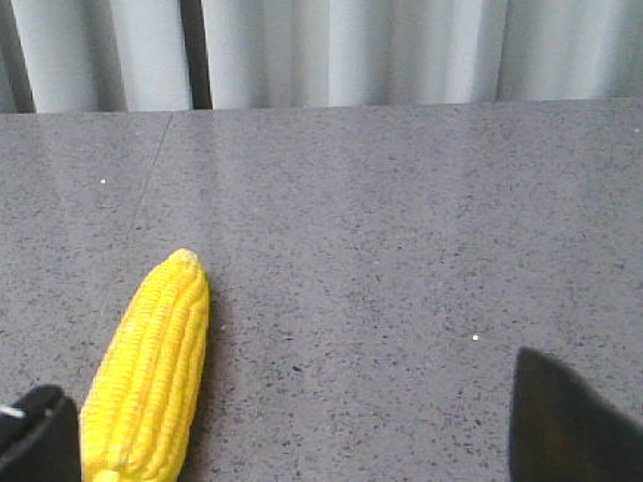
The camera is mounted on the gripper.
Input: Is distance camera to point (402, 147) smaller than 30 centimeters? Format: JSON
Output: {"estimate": false}
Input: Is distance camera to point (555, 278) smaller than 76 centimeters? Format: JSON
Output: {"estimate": true}
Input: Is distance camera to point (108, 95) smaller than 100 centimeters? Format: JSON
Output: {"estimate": true}
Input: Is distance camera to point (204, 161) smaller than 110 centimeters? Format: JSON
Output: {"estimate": true}
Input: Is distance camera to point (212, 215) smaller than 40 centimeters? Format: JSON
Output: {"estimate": false}
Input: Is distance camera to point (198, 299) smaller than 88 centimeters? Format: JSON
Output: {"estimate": true}
